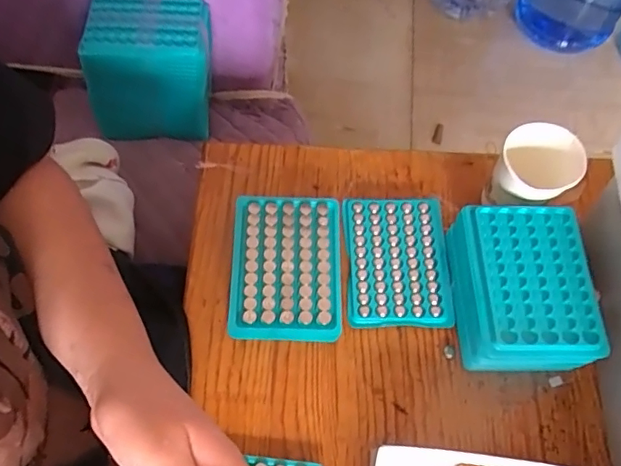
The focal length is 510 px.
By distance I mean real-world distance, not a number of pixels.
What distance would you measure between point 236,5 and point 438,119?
3.067ft

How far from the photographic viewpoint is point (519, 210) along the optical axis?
1.446 feet

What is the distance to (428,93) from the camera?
1399mm

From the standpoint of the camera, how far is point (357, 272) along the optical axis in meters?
0.461

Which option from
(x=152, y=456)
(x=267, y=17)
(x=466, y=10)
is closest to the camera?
(x=152, y=456)

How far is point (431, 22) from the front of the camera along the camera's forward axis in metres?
1.346

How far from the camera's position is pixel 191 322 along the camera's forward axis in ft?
1.447

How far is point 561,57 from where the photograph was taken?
139.3cm

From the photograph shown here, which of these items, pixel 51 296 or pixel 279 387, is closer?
pixel 51 296

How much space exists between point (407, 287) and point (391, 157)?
0.142 metres

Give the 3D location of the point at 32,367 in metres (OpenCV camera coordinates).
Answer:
(-0.163, 0.079, 0.284)

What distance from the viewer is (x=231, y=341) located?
17.26 inches

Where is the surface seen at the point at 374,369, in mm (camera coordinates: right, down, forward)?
(56, 119, 435)

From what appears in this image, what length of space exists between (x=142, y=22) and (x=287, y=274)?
12.84 inches

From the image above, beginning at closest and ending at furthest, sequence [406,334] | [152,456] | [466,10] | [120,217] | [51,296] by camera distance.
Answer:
1. [152,456]
2. [51,296]
3. [406,334]
4. [120,217]
5. [466,10]

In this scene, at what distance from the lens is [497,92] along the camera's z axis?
54.31 inches

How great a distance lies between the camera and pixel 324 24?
1.482 metres

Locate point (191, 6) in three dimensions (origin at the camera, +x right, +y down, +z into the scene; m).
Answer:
(-0.132, -0.248, 0.574)

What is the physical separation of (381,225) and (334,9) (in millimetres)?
1130

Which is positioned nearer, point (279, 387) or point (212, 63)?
point (279, 387)

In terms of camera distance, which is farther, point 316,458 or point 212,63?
point 212,63

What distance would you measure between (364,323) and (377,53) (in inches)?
45.18

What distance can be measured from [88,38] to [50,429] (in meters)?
0.402
